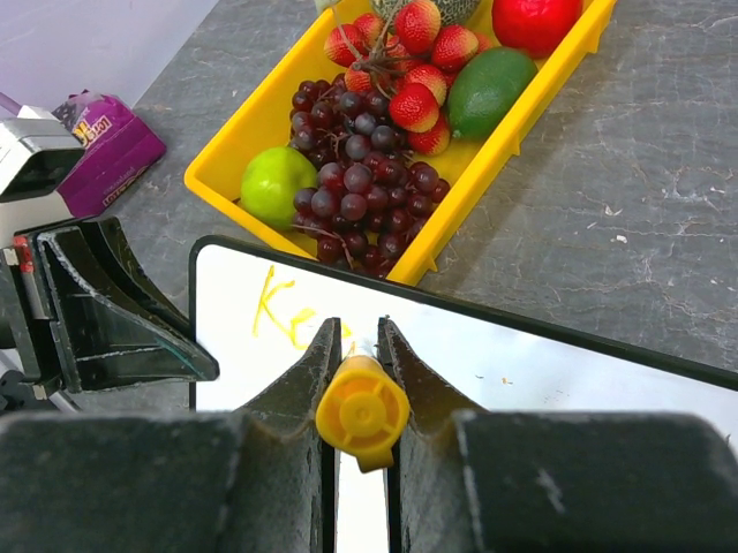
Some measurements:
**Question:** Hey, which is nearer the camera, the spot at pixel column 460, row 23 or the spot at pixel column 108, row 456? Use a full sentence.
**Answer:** Measured from the camera, the closer of the spot at pixel column 460, row 23 and the spot at pixel column 108, row 456 is the spot at pixel column 108, row 456.

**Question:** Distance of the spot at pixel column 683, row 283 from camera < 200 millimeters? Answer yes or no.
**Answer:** No.

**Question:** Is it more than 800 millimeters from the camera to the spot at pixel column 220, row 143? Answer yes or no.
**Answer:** No.

